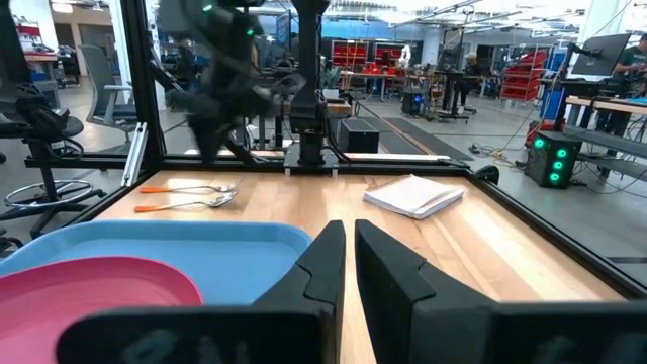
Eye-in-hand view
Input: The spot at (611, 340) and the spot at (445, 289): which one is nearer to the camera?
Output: Pretty sure it's the spot at (611, 340).
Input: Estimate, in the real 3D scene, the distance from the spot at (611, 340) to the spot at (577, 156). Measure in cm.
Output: I get 422.2 cm.
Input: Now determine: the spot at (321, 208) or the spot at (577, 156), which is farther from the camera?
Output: The spot at (577, 156) lies farther out.
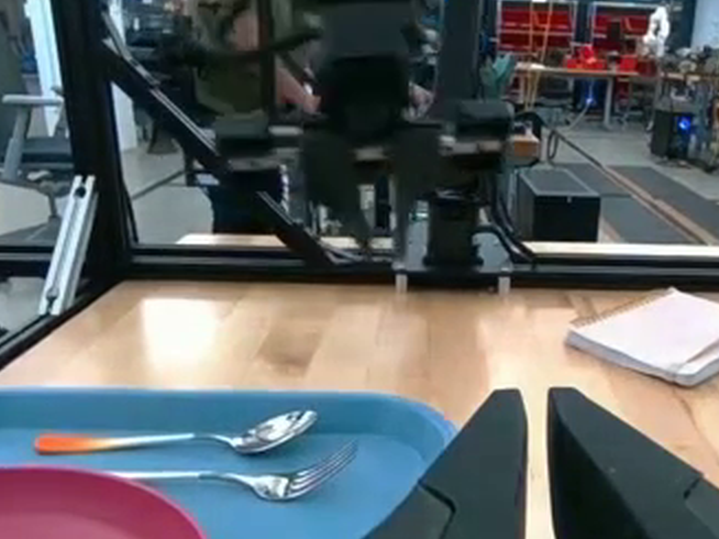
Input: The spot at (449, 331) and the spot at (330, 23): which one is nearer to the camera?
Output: Pretty sure it's the spot at (330, 23).
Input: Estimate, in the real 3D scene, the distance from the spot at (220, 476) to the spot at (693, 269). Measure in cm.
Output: I get 57.5 cm.
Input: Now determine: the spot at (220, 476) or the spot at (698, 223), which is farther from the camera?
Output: The spot at (698, 223) lies farther out.
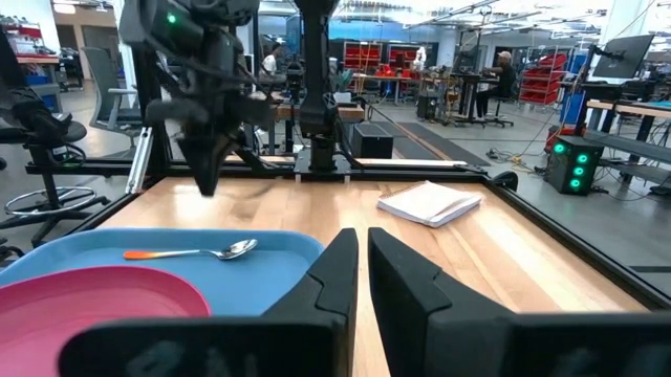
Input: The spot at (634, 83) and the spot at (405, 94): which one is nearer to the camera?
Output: Pretty sure it's the spot at (634, 83).
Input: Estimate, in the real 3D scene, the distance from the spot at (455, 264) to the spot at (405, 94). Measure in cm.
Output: I get 530.5 cm.
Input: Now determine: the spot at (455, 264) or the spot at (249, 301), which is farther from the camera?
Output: The spot at (455, 264) lies farther out.
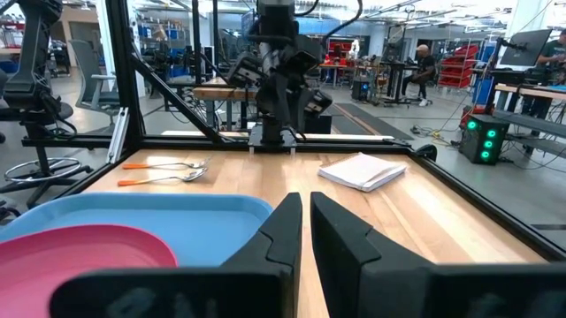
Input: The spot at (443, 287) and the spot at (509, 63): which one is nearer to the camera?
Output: Pretty sure it's the spot at (443, 287).
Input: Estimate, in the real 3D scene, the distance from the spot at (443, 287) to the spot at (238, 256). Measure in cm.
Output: I get 4.0 cm.
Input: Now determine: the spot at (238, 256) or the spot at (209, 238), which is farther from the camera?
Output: The spot at (209, 238) lies farther out.
